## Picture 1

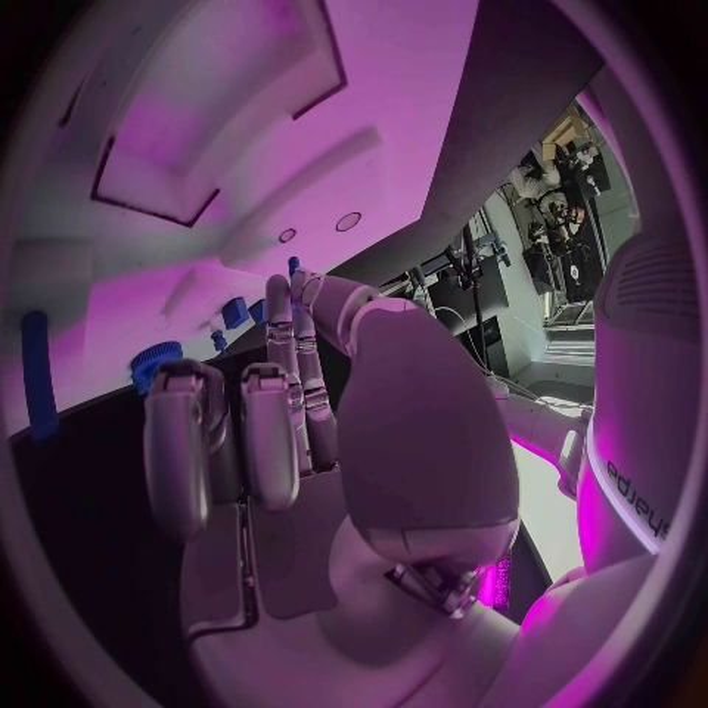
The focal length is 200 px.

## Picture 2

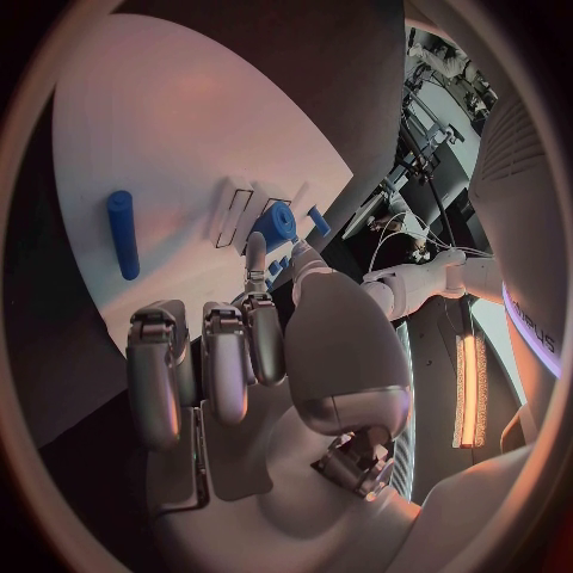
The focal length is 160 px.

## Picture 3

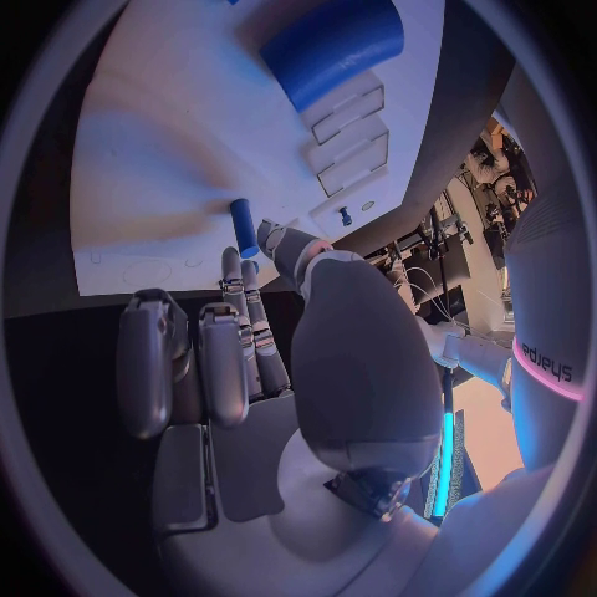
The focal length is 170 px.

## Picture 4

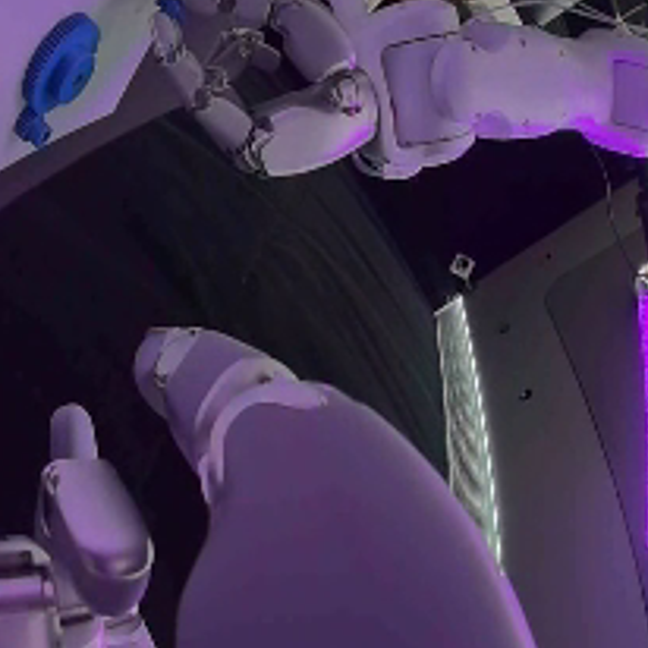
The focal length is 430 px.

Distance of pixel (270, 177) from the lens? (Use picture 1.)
77 millimetres
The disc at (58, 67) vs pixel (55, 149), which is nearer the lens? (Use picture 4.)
the disc at (58, 67)
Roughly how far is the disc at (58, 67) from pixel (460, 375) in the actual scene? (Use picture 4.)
2802 millimetres
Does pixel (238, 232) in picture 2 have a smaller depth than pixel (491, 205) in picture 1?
yes
